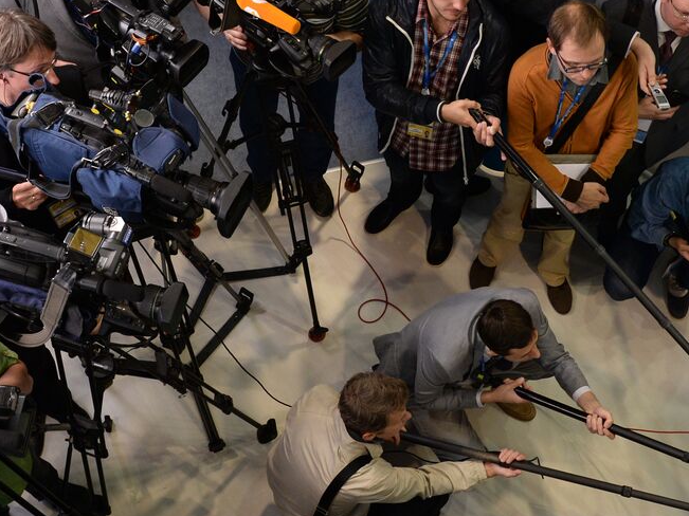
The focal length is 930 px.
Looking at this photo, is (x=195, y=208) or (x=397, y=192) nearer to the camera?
(x=195, y=208)

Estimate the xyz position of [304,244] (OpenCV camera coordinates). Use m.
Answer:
(-0.16, -0.05, 3.87)

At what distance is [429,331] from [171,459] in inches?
50.9

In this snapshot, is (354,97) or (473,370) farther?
(354,97)

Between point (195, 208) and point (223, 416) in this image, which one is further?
point (223, 416)

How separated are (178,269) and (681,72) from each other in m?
2.39

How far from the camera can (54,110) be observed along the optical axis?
290 cm

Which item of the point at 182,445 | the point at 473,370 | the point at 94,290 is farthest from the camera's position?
the point at 182,445

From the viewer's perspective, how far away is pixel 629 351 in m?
4.18

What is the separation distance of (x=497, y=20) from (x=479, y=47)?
126 mm

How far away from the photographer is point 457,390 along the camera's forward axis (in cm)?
340

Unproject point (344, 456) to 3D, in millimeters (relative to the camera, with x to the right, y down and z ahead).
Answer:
(3, 648, 3041)

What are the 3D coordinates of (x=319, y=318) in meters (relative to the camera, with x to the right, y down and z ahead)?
(-0.11, 0.28, 4.24)

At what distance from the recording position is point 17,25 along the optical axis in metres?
3.02

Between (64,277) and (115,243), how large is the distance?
0.55 feet

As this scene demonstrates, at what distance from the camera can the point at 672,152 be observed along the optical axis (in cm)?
422

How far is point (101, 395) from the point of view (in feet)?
10.9

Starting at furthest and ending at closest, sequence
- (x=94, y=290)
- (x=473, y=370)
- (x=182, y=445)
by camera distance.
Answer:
(x=182, y=445)
(x=473, y=370)
(x=94, y=290)

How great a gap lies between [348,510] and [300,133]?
179 centimetres

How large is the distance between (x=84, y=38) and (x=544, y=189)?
5.95 ft

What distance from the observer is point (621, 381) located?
4.08 metres

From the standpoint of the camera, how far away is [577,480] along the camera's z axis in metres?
3.05

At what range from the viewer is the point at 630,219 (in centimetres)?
406
